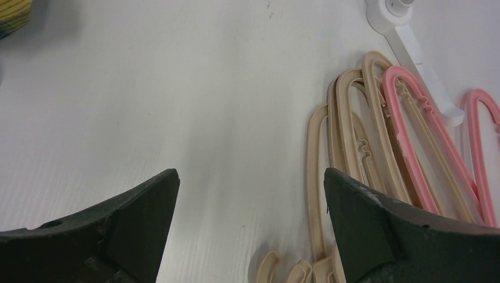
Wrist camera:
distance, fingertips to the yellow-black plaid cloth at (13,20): 22.9 centimeters
